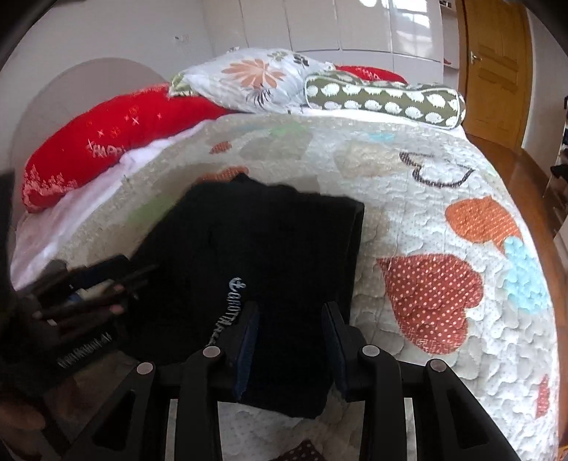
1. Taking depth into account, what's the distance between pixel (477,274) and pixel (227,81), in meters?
0.675
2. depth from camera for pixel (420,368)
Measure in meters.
0.063
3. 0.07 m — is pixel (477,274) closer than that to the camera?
Nope
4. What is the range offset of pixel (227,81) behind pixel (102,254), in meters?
0.276
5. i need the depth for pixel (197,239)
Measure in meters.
0.176
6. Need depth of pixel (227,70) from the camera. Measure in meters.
0.533
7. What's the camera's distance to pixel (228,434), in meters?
0.094
